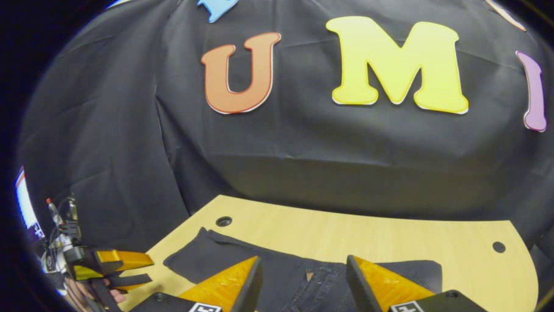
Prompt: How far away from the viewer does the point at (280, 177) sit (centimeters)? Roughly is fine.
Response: 61cm

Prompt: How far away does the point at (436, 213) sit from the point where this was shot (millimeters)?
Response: 407mm

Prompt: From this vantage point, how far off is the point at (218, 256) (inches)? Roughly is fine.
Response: 17in

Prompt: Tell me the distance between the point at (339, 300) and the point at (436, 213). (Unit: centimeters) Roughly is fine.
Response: 42cm

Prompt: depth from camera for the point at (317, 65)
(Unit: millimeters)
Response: 464mm

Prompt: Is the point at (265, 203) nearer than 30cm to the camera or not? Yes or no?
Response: no

